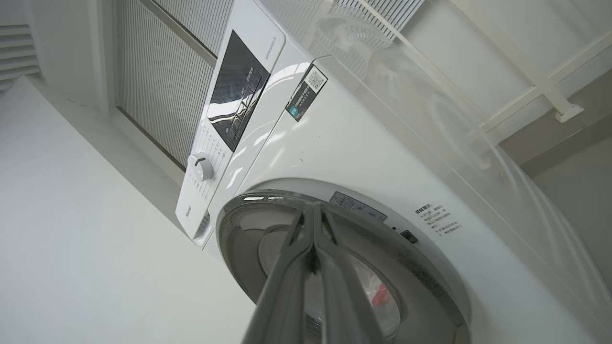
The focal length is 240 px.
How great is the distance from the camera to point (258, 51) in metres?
0.276

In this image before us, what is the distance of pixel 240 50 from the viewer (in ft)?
0.952
